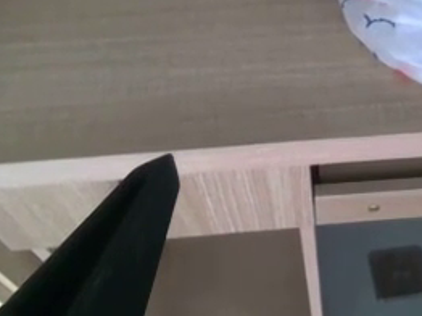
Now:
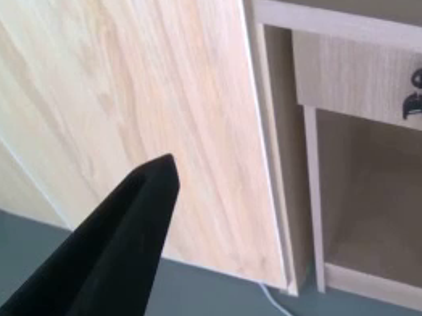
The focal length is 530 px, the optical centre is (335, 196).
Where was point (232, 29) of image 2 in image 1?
out of view
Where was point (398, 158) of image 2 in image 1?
hidden
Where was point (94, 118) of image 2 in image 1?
out of view
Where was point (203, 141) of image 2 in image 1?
out of view
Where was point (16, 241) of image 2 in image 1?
out of view
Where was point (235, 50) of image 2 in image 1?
out of view
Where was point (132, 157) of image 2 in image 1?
out of view
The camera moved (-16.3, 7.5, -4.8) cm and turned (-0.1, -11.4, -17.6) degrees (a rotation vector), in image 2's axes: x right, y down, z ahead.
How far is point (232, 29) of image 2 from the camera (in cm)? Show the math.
Match in image 1: out of view, so can't triangulate
Depth ~ 51.2 cm
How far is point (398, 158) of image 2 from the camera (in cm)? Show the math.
Match in image 1: hidden, so can't triangulate
Depth ~ 108.8 cm
